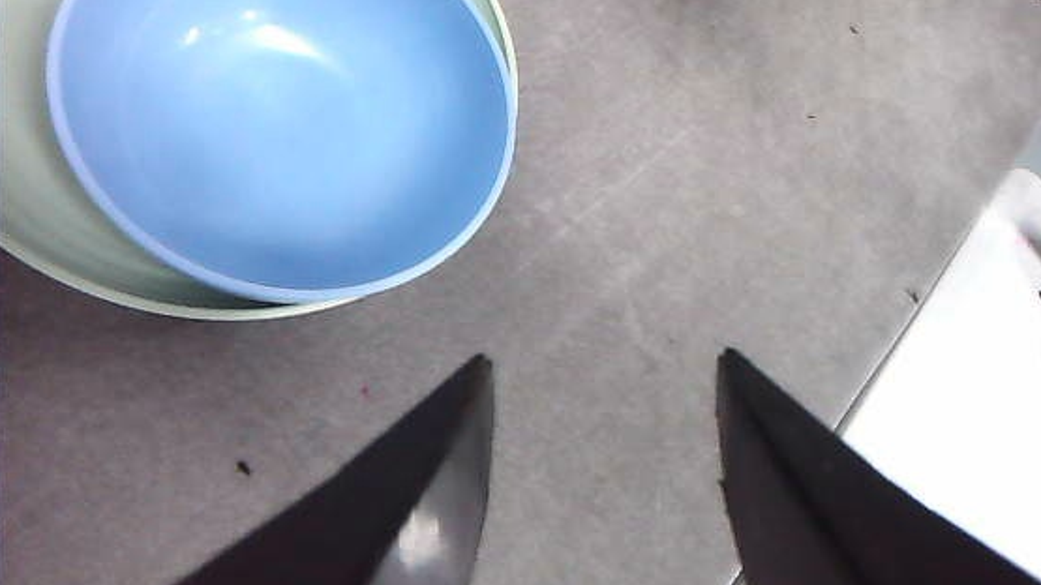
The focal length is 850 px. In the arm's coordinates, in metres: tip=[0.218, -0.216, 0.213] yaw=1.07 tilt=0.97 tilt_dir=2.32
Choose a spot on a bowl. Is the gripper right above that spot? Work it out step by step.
Bowl: pixel (280, 96)
Spot straight below the gripper: (362, 548)
Error right in the picture ≈ -0.055 m
Error up in the picture ≈ 0.144 m
Picture right, in the arm's axes = (cos(yaw), sin(yaw)) = (cos(1.07), sin(1.07)) = (0.480, 0.877)
Picture up, in the arm's axes = (-sin(yaw), cos(yaw)) = (-0.877, 0.480)
Move = error right × picture right + error up × picture up = -0.055 × (0.480, 0.877) + 0.144 × (-0.877, 0.480) = (-0.153, 0.021) m
New position = tip + move = (0.218, -0.216) + (-0.153, 0.021) = (0.065, -0.195) m
Length of the move = √((-0.153)² + 0.021²) = 0.154 m
Lined up (within 0.02 m)? 0.154 ≥ 0.02, so no
